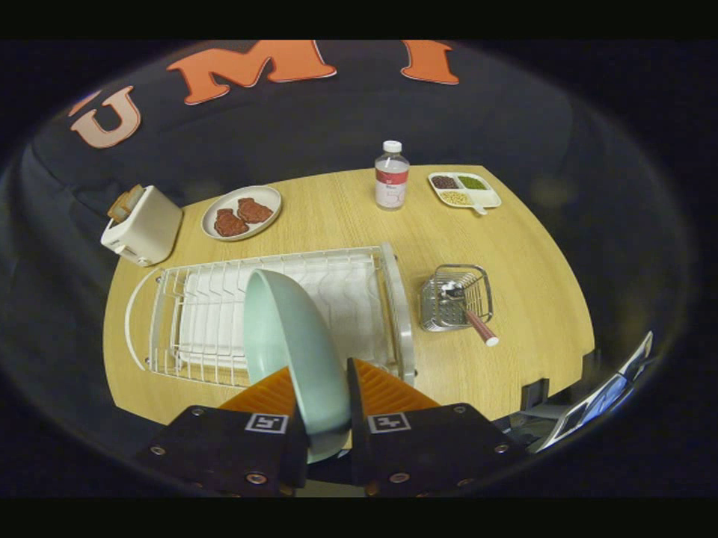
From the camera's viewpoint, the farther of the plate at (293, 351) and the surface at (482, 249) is the surface at (482, 249).
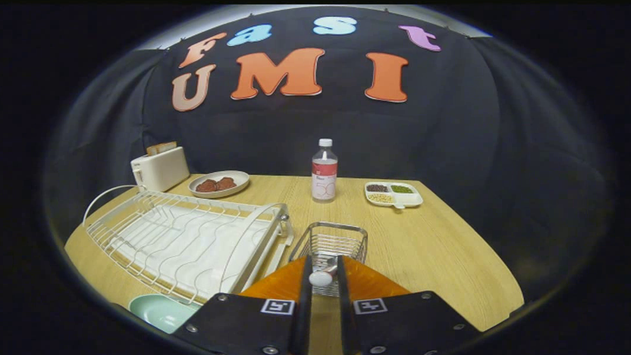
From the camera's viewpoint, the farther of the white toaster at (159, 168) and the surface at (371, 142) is the surface at (371, 142).
